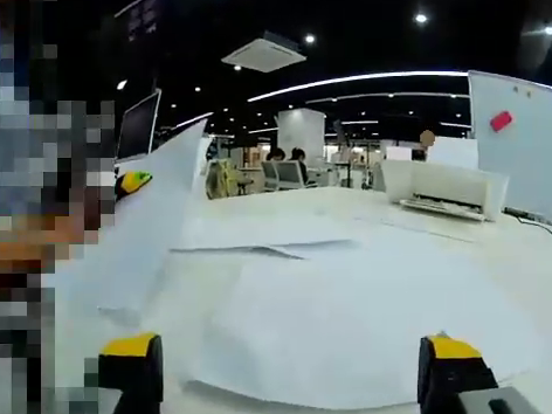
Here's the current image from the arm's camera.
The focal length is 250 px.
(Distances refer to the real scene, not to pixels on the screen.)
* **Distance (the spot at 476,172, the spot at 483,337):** 60.7 centimeters.
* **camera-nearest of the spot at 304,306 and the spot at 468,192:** The spot at 304,306.
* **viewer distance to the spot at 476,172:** 52.0 centimeters.
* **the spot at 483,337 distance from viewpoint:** 11.7 centimeters.
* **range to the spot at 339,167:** 372.8 centimeters.
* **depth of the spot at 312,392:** 10.2 centimeters.
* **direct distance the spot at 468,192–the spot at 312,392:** 74.3 centimeters.
